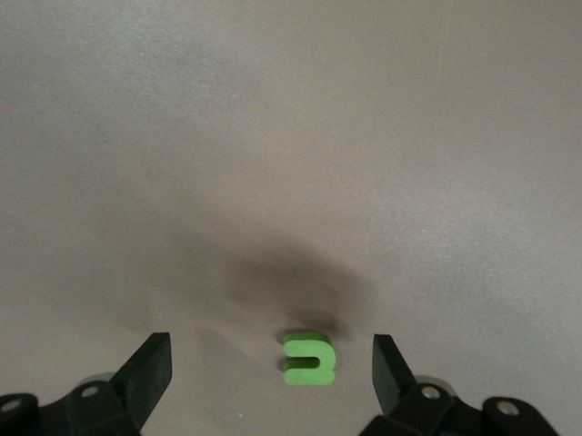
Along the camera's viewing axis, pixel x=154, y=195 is 0.159 m out.
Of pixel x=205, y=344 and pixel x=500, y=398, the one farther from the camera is pixel x=205, y=344.
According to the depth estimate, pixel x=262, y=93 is 0.152 m from the camera.
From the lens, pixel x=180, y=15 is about 0.147 m away.
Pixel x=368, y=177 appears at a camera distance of 0.157 m.
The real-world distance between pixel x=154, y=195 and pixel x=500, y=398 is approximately 0.150 m.
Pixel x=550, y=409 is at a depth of 0.175 m.
